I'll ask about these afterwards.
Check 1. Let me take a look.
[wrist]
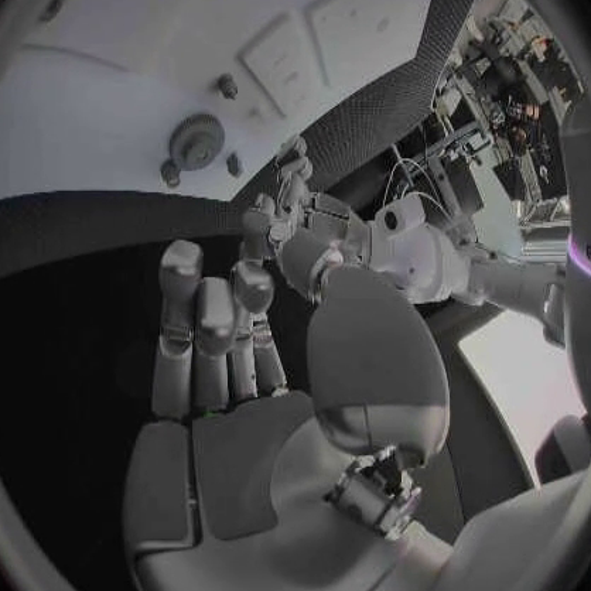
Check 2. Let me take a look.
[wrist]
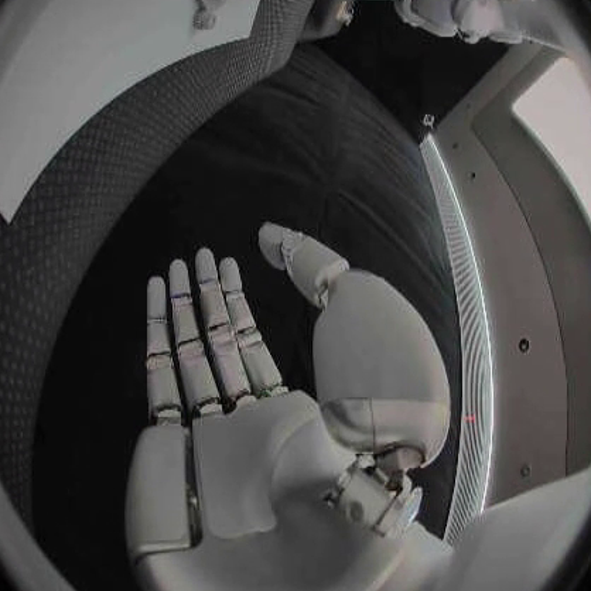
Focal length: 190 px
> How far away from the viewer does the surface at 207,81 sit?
19.8cm.
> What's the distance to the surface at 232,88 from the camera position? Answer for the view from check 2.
29.0cm.
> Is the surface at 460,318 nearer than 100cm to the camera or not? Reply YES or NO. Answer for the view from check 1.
NO.
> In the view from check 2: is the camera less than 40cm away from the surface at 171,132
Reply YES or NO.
YES.
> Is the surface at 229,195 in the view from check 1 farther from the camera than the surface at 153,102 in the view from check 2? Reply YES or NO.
YES.
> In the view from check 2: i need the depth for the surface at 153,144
17.0cm.
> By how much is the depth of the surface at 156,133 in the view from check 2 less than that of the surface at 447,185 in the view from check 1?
72.4cm.
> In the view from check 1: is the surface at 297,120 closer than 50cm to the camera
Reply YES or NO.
YES.
